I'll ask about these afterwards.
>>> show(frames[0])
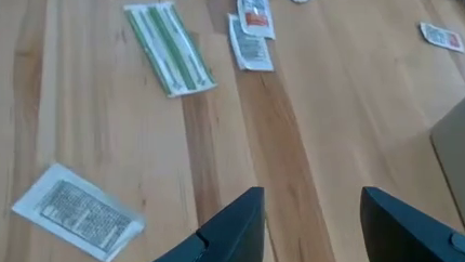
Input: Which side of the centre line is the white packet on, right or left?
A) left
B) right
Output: A) left
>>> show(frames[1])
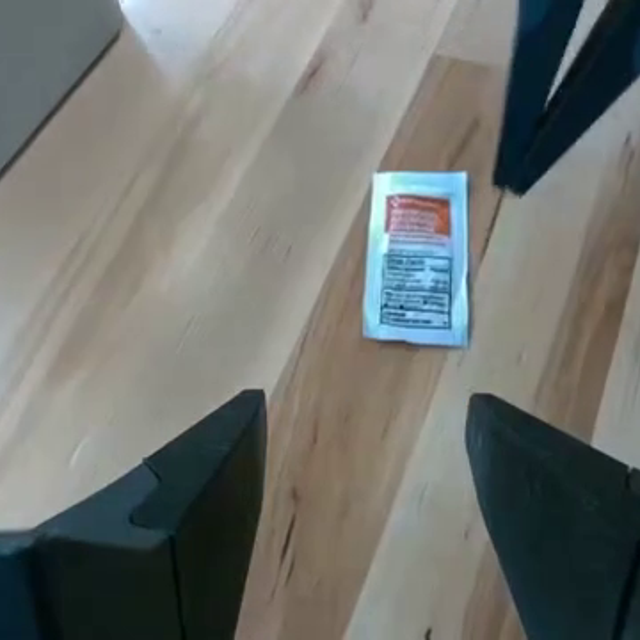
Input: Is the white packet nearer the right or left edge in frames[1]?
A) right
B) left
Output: A) right
